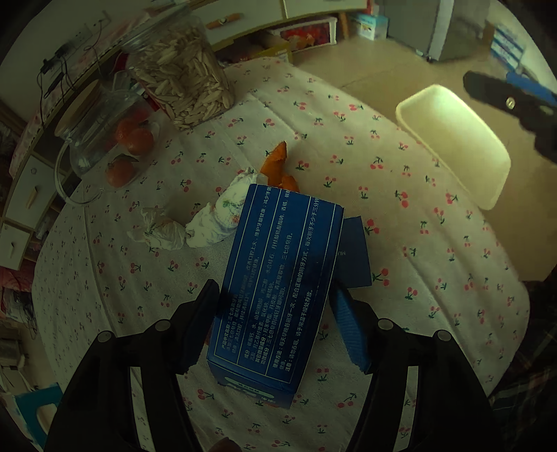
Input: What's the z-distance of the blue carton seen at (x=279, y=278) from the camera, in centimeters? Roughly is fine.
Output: 11 centimeters
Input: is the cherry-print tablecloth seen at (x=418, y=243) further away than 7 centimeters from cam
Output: Yep
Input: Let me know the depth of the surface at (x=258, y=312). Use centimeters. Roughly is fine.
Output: 10 centimeters
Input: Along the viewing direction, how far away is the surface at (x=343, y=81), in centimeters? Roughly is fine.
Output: 63 centimeters
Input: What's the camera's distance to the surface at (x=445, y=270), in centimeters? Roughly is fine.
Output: 15 centimeters
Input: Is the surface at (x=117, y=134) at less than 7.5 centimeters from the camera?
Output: Nope
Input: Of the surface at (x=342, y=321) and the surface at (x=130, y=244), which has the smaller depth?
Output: The surface at (x=342, y=321)
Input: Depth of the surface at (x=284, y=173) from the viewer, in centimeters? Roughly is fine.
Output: 19 centimeters
